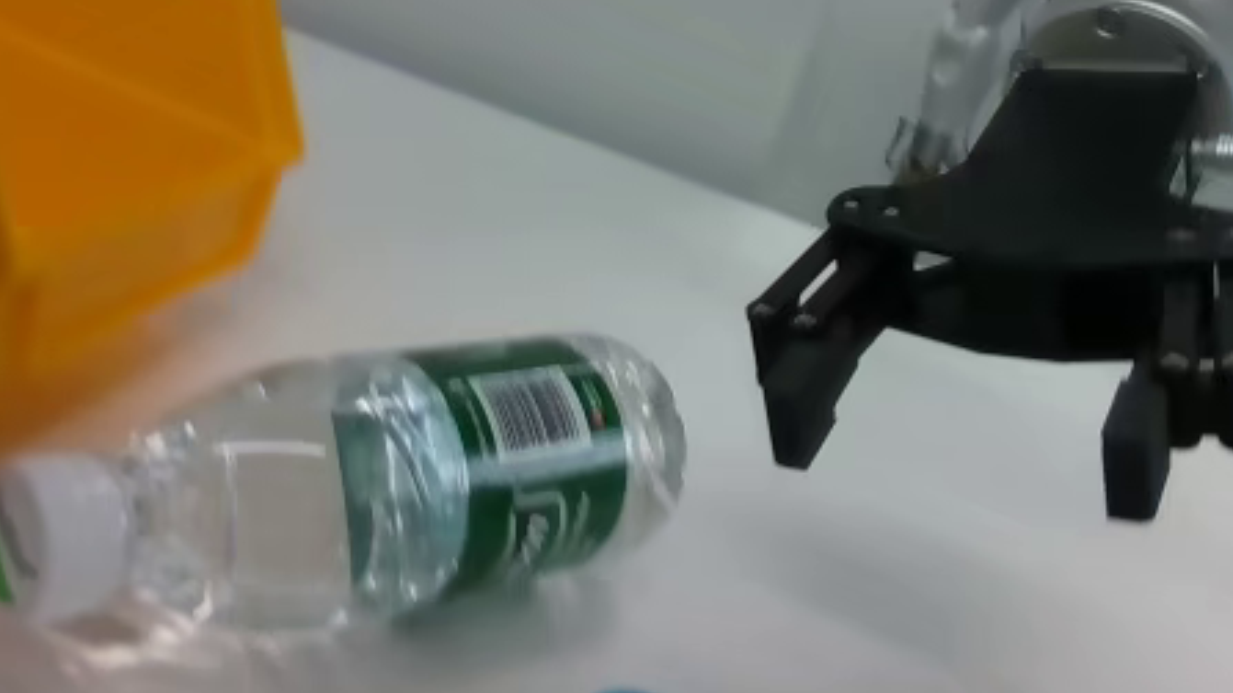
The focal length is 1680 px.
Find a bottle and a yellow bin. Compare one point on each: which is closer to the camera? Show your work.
Bottle: at (324, 495), depth ≈ 36.2 cm
Yellow bin: at (59, 23), depth ≈ 50.5 cm
Comparison: 36.2 < 50.5
Answer: bottle
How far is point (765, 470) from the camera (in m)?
0.54
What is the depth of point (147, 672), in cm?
35.7
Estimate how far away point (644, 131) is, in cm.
83.9
